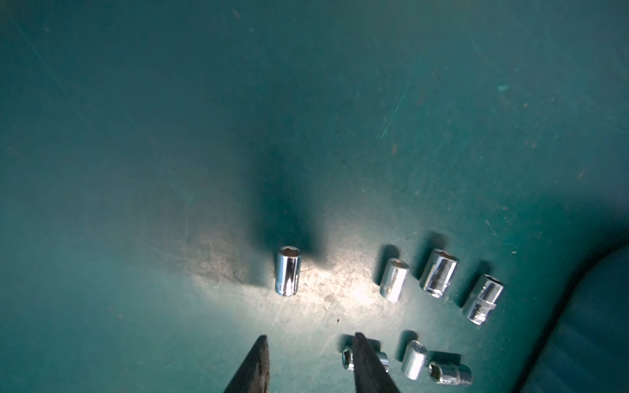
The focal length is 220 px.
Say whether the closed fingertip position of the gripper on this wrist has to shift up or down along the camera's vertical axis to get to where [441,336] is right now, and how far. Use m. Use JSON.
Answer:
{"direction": "down", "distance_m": 0.029}

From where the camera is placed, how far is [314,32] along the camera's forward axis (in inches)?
3.26

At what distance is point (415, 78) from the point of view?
0.09 meters

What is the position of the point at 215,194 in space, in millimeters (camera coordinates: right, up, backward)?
(-42, 4, -97)

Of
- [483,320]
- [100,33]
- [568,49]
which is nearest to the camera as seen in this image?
[100,33]

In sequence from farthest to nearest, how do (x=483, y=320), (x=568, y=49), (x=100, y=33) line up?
1. (x=483, y=320)
2. (x=568, y=49)
3. (x=100, y=33)

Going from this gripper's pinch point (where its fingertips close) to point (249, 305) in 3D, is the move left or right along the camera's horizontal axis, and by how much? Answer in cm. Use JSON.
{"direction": "left", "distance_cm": 3.3}

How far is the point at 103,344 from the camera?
0.11 m

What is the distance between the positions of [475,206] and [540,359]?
127 millimetres

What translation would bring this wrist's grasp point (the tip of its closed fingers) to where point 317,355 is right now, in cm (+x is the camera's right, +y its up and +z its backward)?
(0.4, -3.5, -3.8)

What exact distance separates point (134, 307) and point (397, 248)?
0.444ft

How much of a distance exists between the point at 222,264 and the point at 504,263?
15.8 centimetres

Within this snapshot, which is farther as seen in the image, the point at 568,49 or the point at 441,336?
the point at 441,336

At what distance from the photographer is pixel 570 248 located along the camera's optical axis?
131mm

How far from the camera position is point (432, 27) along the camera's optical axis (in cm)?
8.7

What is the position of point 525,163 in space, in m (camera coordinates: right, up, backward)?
(0.108, 0.019, -0.110)

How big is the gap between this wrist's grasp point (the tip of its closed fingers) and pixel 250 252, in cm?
4.3

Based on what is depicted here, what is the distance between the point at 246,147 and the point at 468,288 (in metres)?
0.14

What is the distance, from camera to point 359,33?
0.09 m

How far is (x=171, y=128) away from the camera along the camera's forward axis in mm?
87

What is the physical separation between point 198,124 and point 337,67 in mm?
59

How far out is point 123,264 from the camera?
3.98 inches

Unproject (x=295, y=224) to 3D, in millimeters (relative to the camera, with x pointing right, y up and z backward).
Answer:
(-8, -9, -105)

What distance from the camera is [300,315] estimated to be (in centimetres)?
12.2

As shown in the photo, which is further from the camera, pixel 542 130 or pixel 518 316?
pixel 518 316

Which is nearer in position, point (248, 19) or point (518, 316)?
point (248, 19)

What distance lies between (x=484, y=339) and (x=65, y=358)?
9.63 inches
